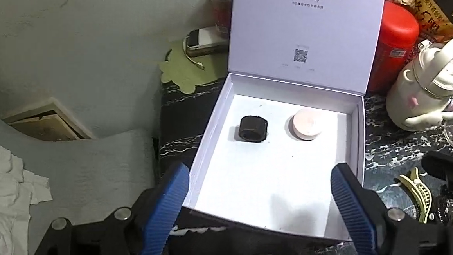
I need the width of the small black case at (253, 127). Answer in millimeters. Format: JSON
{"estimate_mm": 43}

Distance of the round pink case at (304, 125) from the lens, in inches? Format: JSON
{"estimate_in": 14.7}

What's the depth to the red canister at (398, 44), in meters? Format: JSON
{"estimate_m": 0.332}

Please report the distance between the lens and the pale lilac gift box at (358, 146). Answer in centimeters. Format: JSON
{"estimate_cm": 33.4}

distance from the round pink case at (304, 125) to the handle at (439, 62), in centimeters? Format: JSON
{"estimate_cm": 22.4}

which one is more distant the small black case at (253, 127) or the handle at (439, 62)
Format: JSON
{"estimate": "small black case"}

